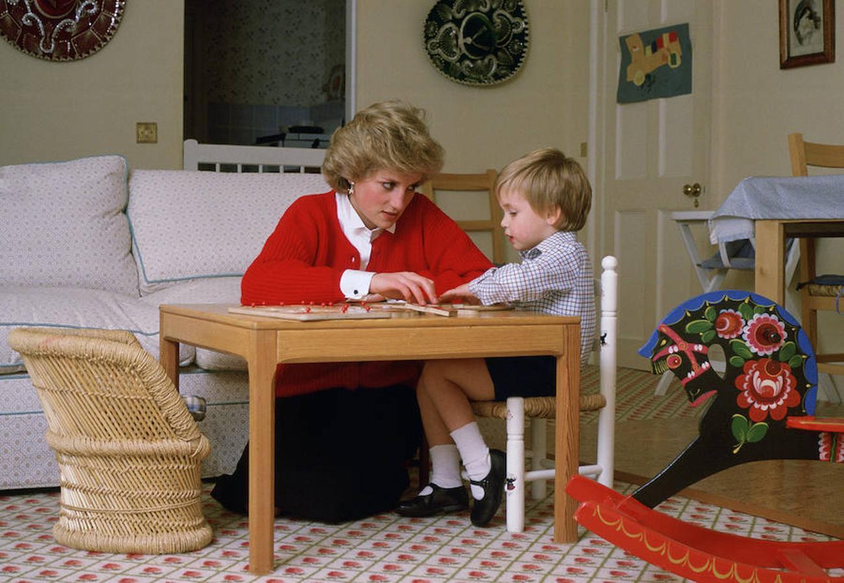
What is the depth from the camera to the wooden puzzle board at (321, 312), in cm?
184.3
